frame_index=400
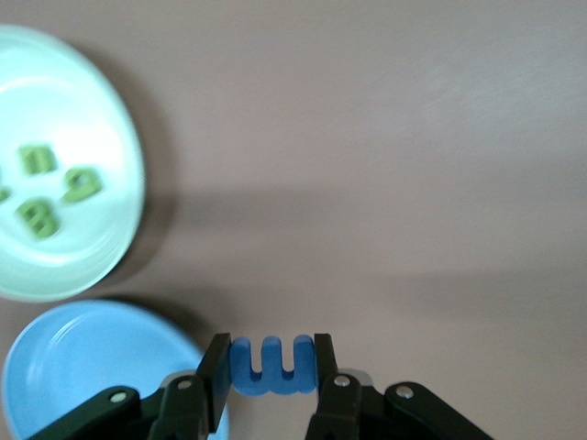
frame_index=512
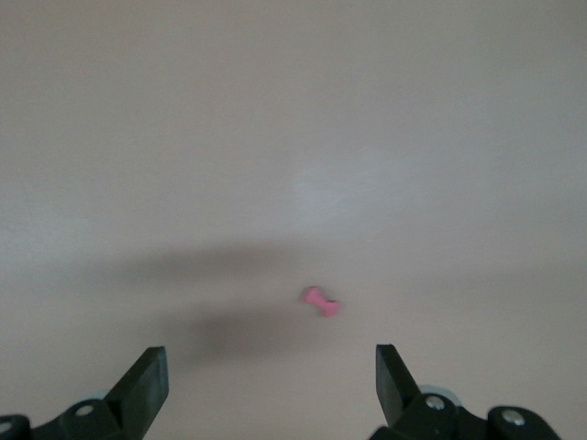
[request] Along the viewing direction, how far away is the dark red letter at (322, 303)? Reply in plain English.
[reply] It's about 333 millimeters away.
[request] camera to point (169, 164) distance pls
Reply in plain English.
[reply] About 337 millimeters from the camera.
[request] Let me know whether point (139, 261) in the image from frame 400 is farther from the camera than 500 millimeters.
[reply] no
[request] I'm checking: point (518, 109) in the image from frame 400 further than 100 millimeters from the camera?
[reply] yes
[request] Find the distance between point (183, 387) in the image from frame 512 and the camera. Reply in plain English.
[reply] Estimated at 335 millimeters.
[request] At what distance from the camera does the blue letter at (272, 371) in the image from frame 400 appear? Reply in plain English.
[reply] I'd estimate 145 millimeters.
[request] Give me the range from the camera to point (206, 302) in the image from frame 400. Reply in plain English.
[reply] 293 millimeters, roughly.
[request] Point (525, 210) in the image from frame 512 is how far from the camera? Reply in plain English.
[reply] Estimated at 344 millimeters.
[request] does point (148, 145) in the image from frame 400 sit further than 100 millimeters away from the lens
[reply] yes
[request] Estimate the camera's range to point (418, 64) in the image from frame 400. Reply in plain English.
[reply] It's roughly 240 millimeters from the lens.
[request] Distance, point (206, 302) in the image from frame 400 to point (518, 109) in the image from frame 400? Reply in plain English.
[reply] ~272 millimeters
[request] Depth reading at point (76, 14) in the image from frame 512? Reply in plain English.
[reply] Point (76, 14) in the image from frame 512 sits about 337 millimeters away.
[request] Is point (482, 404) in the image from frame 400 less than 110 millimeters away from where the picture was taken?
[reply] no
